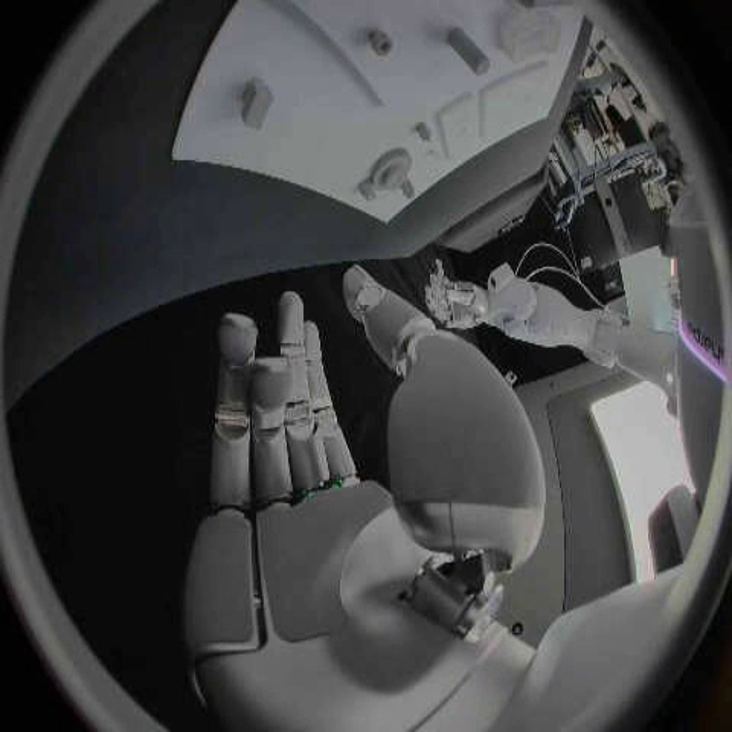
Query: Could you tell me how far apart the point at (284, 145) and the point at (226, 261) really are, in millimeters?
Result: ~160 mm
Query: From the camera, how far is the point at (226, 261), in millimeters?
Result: ~235 mm
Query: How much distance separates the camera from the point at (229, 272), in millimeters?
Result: ~261 mm
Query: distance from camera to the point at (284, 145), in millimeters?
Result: ~134 mm
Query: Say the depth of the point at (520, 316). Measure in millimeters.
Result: ~382 mm
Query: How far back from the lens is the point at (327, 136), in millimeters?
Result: ~149 mm
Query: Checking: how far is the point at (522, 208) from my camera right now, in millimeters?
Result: ~1039 mm
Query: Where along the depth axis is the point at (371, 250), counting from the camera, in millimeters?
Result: ~550 mm
